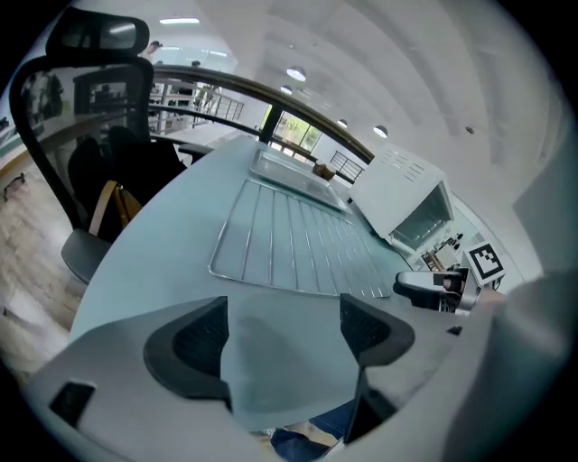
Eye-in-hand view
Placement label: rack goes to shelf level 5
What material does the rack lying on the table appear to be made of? Shiny metal
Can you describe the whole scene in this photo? A pale table in a bright indoor space holds a rack, a shallow tray and a white box-shaped appliance with an open front. A dark office chair stands to the left, and gripper jaws reach in from the bottom edge. Lights hang from the white ceiling in the background.
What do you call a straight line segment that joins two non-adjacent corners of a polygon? It is called a diagonal.
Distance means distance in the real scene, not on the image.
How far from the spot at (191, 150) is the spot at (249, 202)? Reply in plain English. The spot at (249, 202) and the spot at (191, 150) sit about 20.0 in from each other.
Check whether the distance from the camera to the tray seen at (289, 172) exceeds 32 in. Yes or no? no
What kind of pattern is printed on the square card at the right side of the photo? Black-and-white blocky squares
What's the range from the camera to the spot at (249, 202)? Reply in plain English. The photo places the spot at (249, 202) at a depth of 8.8 in.
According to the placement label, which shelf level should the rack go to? Shelf level 5
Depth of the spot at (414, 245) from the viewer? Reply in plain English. By my estimate, the spot at (414, 245) is 19.4 in from the camera.
